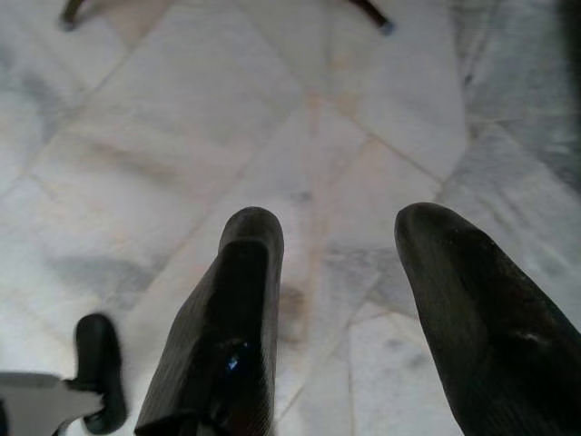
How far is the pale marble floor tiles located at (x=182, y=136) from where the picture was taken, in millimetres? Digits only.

677

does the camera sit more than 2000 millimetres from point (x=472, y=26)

No.

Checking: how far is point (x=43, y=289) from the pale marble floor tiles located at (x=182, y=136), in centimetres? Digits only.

36.4

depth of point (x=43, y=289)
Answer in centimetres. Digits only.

63.7

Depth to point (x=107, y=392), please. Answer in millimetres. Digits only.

583

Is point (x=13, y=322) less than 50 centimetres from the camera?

No.

